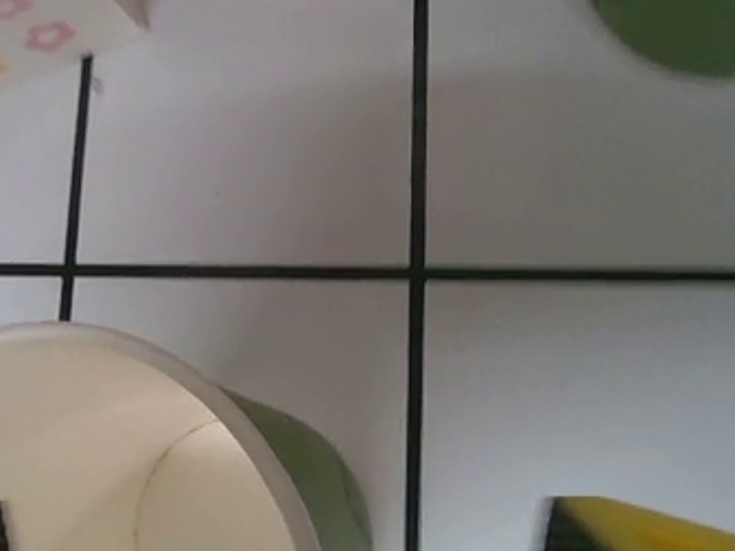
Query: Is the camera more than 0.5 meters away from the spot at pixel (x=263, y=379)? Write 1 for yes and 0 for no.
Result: 0
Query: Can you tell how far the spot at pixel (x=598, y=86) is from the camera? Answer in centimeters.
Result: 22.3 centimeters
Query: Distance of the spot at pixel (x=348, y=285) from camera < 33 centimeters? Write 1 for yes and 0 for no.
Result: 1
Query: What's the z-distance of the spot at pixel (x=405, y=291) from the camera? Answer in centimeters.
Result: 22.5 centimeters
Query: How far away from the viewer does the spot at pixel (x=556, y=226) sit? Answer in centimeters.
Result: 22.1 centimeters
